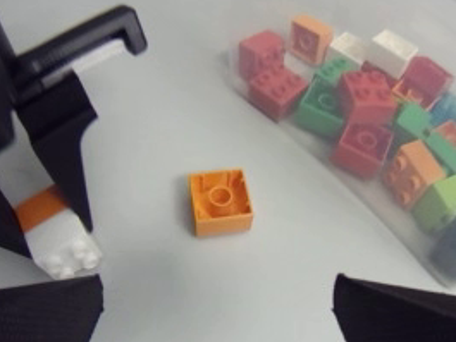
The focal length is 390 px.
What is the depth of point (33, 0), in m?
0.38
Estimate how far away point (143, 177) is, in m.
0.25
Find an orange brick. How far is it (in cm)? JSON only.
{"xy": [217, 188], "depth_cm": 22.1}
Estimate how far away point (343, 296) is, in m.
0.10
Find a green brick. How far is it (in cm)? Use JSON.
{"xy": [448, 201], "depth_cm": 17.5}
